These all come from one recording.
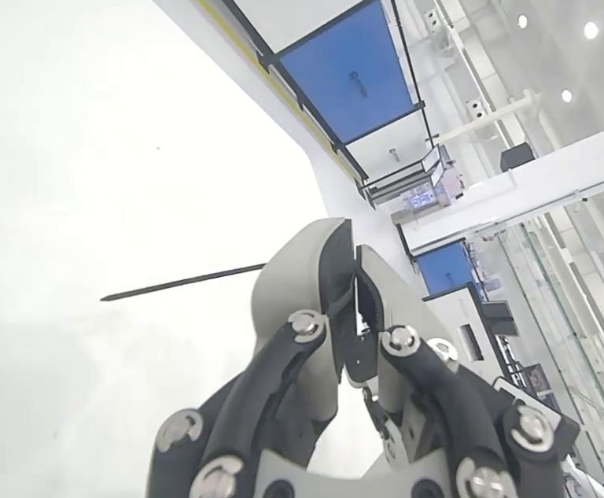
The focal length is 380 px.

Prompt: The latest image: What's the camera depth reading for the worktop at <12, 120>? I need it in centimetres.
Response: 23.1 centimetres

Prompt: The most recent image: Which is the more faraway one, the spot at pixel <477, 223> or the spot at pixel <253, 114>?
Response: the spot at pixel <477, 223>

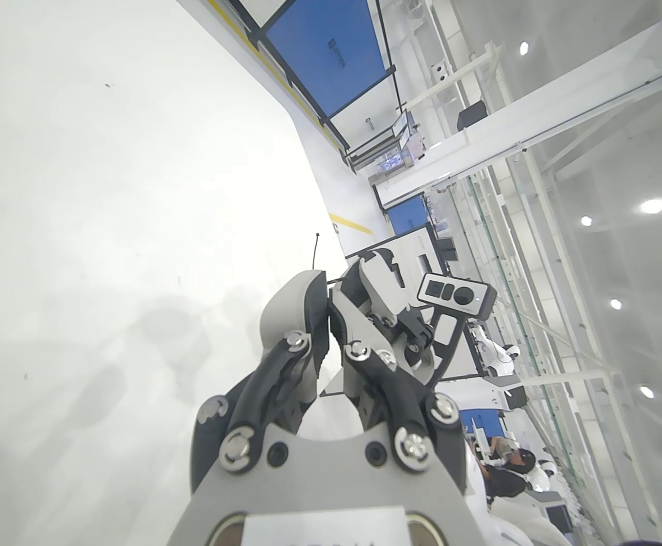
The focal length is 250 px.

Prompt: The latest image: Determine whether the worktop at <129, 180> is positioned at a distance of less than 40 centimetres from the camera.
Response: yep

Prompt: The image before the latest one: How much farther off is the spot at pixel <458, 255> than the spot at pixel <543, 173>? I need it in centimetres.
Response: 100.3 centimetres

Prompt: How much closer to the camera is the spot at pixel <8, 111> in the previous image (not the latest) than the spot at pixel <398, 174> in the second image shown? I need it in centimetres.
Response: 375.5 centimetres

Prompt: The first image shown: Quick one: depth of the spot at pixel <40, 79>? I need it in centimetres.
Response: 25.7 centimetres

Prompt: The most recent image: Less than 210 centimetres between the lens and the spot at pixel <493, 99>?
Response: nope

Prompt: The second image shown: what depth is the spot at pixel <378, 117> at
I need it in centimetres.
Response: 291.3 centimetres

